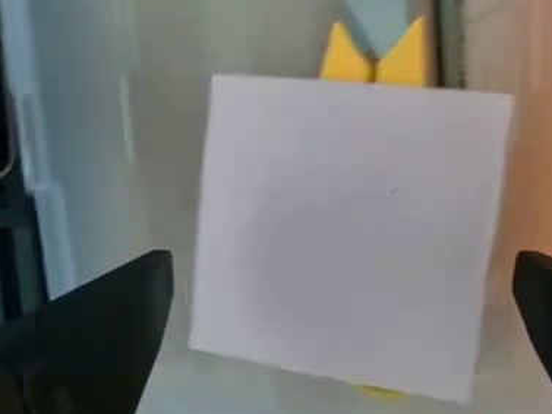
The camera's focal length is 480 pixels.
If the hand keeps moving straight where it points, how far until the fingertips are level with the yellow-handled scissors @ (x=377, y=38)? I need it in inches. 1.4 inches forward.
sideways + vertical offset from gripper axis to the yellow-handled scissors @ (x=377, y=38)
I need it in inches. 0.4 inches to the right and 2.0 inches up, then it's aligned.
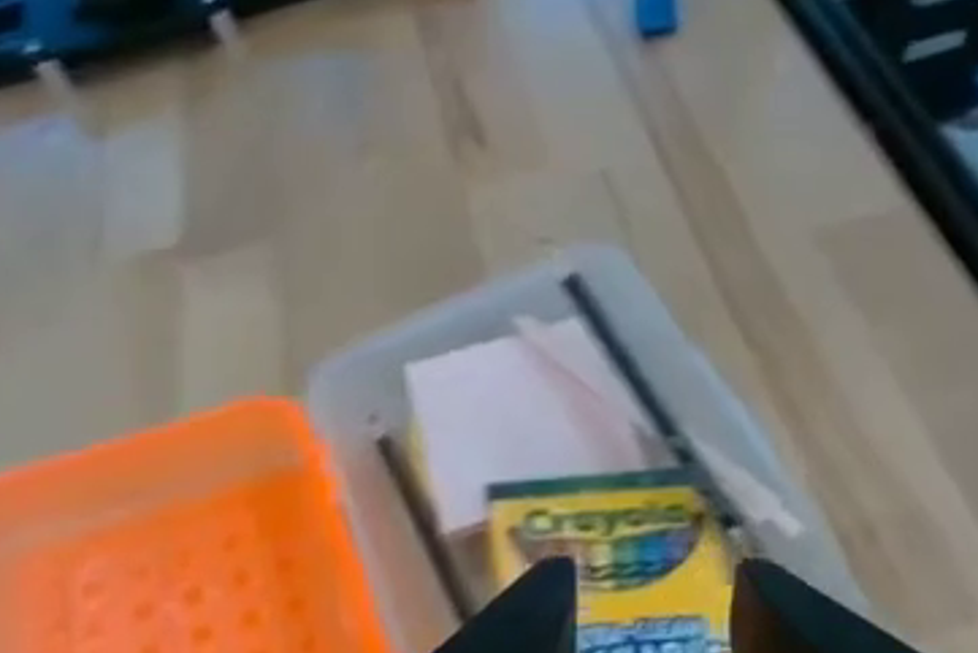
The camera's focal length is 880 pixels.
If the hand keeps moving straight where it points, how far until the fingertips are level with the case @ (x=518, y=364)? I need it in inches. 9.0 inches forward.
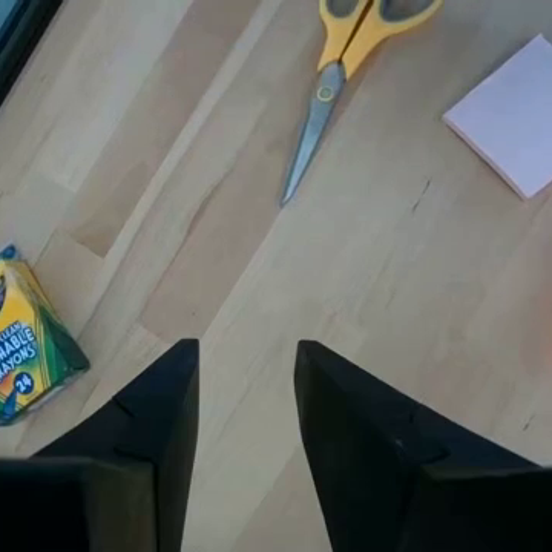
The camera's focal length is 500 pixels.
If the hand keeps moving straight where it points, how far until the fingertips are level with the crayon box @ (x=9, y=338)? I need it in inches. 8.5 inches forward.
